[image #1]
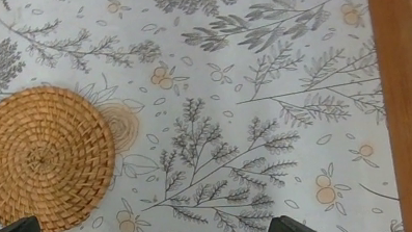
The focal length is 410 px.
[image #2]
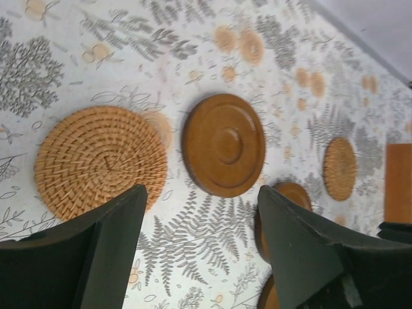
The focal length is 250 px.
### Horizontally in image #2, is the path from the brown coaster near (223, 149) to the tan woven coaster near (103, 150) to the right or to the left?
left

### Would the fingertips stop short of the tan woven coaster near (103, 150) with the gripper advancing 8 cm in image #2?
no

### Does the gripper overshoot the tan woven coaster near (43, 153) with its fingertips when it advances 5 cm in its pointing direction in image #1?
no

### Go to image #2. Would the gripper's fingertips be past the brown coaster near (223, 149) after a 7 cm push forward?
no

